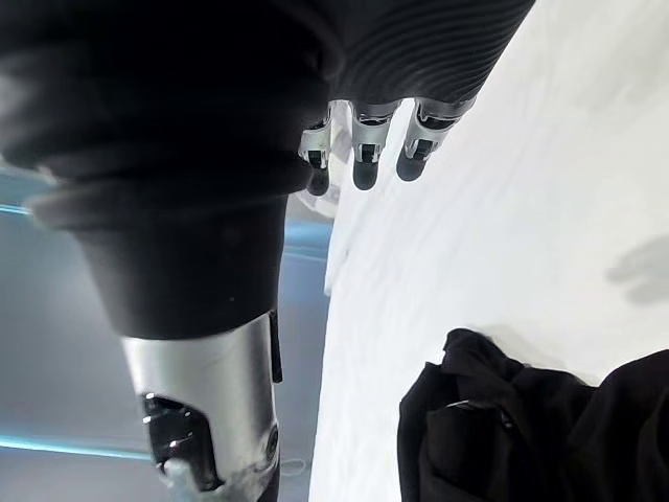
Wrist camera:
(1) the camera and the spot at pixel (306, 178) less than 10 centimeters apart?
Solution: yes
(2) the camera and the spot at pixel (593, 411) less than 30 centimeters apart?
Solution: yes
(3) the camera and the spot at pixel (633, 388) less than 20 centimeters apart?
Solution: yes
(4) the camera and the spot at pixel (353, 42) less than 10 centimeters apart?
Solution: yes
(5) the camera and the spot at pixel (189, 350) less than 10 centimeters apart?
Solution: yes
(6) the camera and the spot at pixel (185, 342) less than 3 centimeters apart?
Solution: no
